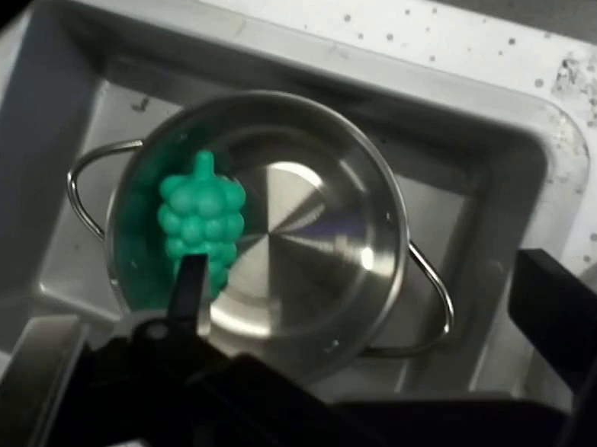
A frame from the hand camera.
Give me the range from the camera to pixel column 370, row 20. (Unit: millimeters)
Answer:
~226 mm
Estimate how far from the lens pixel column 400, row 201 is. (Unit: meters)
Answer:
~0.221 m
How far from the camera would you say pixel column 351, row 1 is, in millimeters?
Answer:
~226 mm
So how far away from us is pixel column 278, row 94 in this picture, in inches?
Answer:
~9.1 in
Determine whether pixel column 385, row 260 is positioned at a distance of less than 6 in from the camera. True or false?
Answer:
false
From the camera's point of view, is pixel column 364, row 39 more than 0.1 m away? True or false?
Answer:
true
